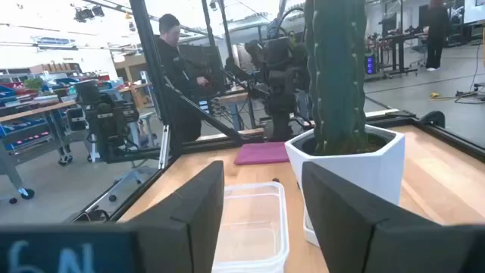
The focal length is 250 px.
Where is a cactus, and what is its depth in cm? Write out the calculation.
Location: (336, 21)
Edges: (310, 77), (363, 76)
Apparent size = √((363 − 310)² + (77 − 76)²) = 53 px
True size ≈ 5.8 cm
Depth = focal length × true size ÷ apparent size = 250 × 5.8 ÷ 53 = 27.4 cm
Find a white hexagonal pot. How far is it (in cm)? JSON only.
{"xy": [371, 170], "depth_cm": 26.2}
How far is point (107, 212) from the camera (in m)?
0.521
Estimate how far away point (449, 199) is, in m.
0.367
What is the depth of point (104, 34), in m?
4.584
